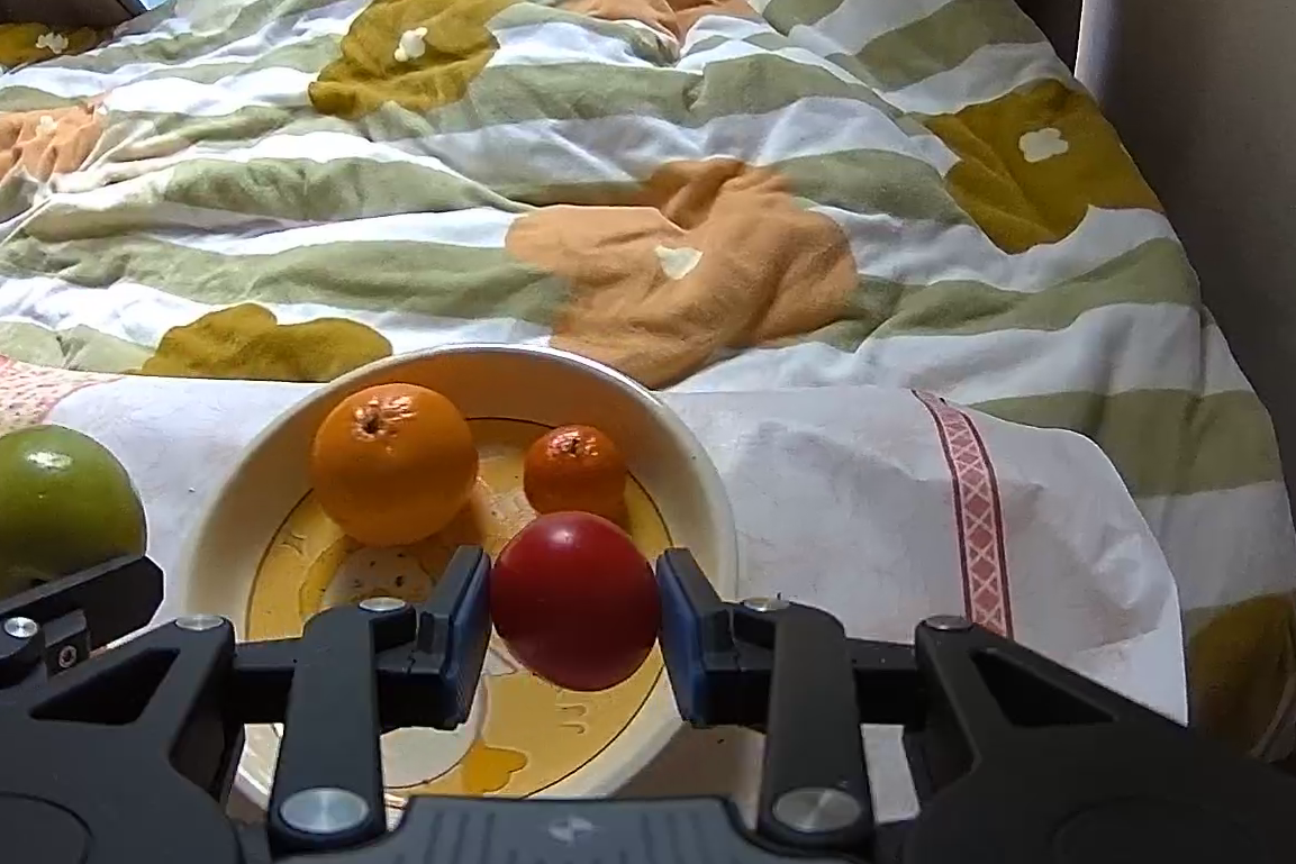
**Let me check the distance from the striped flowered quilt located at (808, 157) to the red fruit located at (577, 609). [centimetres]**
63.2 cm

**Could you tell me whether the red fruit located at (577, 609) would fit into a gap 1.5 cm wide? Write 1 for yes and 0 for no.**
0

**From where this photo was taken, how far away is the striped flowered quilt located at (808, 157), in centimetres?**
68.3 cm

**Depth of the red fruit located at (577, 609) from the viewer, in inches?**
5.0 in

